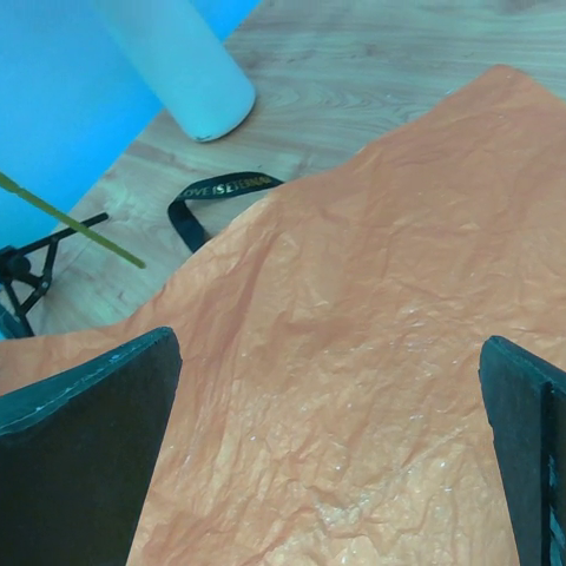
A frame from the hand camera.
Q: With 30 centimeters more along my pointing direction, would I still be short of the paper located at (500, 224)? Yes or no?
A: No.
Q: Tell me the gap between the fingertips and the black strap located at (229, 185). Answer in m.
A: About 0.410 meters.
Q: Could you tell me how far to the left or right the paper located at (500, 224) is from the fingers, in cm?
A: 11.7 centimeters right.
